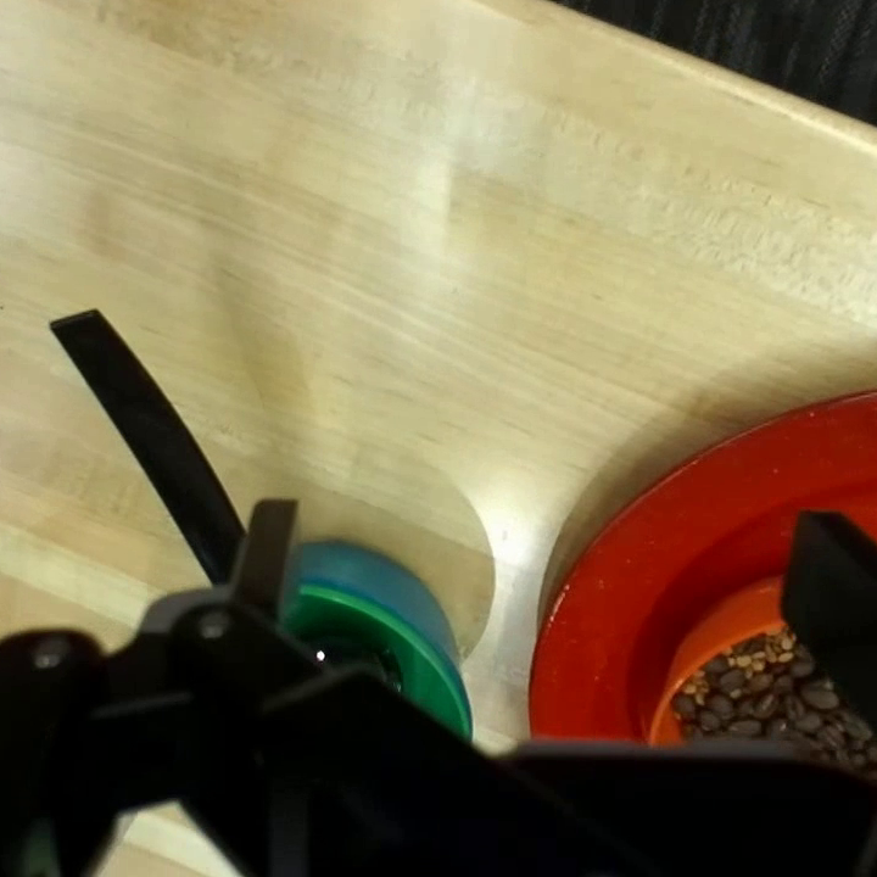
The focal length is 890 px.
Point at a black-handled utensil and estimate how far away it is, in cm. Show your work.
Pixel: (149, 440)
Edge pixels: (133, 455), (184, 423)
Apparent span = sqrt((184 - 133)**2 + (455 - 423)**2) = 60 px
Real span ~ 1.8 cm
Depth = focal length * real span / apparent span = 890 * 1.8 / 60 = 26.7 cm
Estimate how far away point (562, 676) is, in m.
0.34
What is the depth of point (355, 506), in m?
0.35
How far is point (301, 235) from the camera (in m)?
0.31
